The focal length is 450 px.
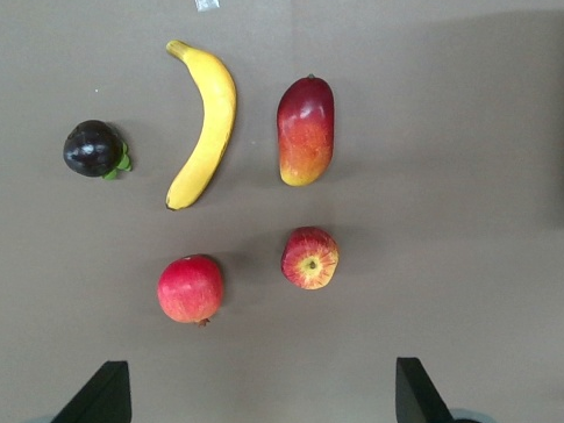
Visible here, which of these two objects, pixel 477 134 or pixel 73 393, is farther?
pixel 73 393

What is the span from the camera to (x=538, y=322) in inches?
24.12

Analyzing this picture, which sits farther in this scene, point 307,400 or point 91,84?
point 307,400

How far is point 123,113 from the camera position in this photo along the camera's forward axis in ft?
1.712

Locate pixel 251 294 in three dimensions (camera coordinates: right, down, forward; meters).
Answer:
(-0.039, 0.108, 0.595)

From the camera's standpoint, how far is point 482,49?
50.1cm

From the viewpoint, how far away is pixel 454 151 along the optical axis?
538 mm

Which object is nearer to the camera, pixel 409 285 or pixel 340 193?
pixel 340 193

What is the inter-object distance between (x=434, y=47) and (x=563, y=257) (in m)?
0.328

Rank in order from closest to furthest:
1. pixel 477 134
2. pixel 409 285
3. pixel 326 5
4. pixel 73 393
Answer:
pixel 326 5 → pixel 477 134 → pixel 409 285 → pixel 73 393

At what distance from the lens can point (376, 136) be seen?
53.2 cm

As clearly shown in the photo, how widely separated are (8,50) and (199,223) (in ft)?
0.940

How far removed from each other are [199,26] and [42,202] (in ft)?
0.938

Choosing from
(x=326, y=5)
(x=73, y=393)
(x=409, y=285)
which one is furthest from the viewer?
(x=73, y=393)

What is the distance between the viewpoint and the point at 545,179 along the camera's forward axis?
0.549m

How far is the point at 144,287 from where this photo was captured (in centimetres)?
59.1

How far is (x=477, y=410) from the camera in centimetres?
65.7

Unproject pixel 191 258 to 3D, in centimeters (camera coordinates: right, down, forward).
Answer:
(-10.9, 5.7, 54.9)

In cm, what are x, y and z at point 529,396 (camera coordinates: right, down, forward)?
(36.2, 27.1, 65.0)

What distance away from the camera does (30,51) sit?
50.0 cm

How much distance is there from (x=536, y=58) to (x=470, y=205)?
0.611 ft

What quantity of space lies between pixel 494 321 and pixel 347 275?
0.218 m

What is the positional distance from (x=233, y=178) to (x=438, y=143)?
0.251m
